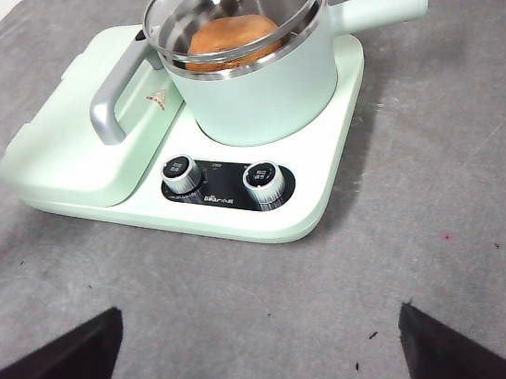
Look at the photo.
**From which side should air be blown at the lid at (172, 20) to move it away from the photo's middle, right or left?
[A] left [B] right**
B

**Wiping the photo from its left edge toward its right edge, which gets reached sooner, the lid or the knob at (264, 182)?
[A] the lid [B] the knob**
A

**Treating the image as a 2D array with row 0 at the bottom, is the knob in a higher-numbered row than the lid?
[A] yes [B] no**
B

